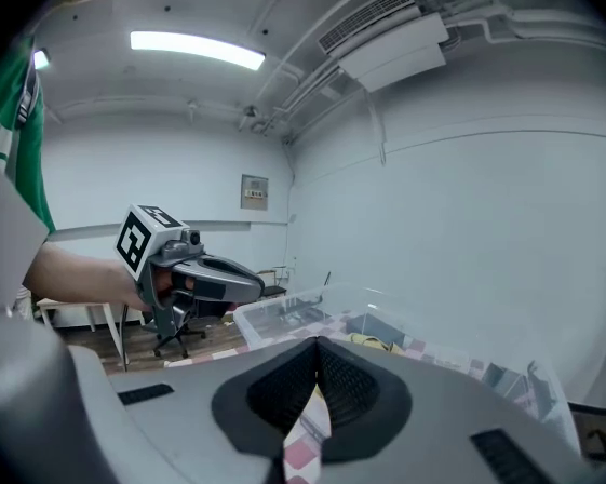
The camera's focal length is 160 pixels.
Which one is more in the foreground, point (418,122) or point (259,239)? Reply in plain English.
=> Point (418,122) is closer to the camera.
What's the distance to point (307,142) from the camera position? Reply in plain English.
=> It's roughly 8.5 ft from the lens.
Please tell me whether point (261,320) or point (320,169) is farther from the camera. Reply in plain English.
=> Point (320,169) sits farther back.
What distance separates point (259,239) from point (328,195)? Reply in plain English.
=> It comes to 4.5 ft.
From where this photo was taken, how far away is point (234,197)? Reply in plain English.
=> Close to 8.1 ft.
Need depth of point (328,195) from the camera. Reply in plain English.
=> Approximately 7.2 ft.
